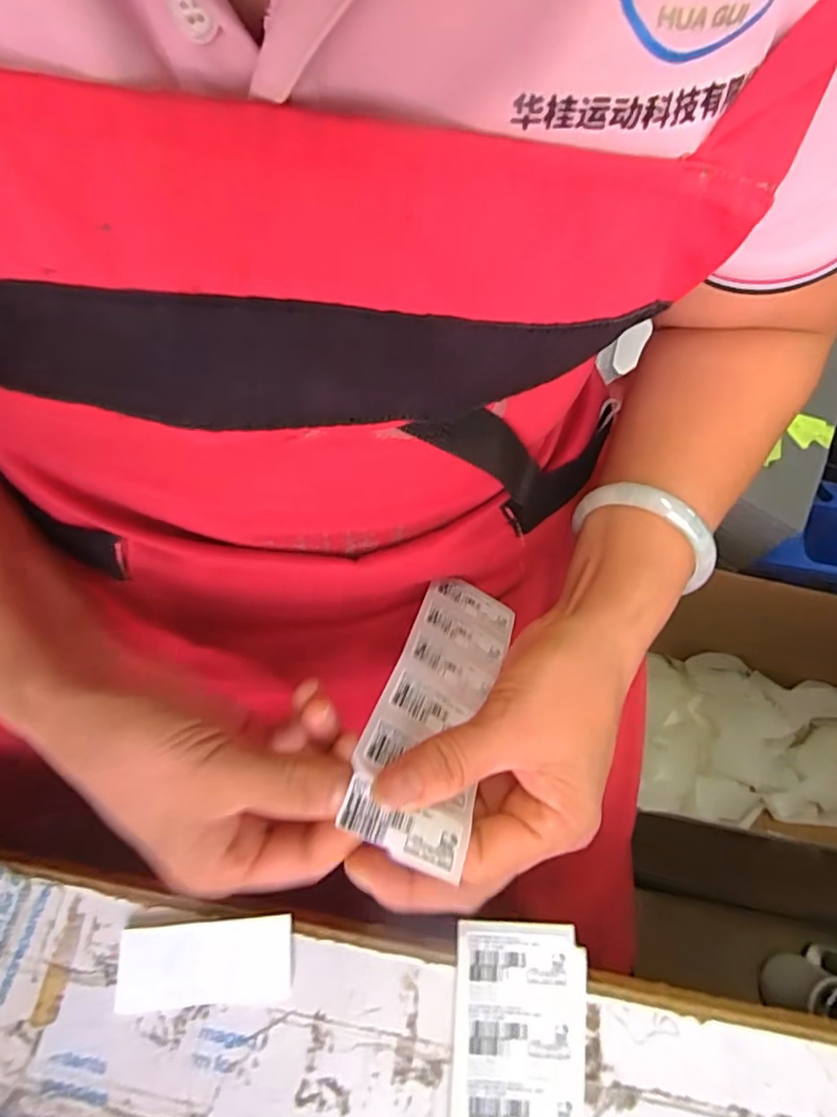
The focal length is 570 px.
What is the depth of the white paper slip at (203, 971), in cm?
25.7
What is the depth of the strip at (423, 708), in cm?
25.6
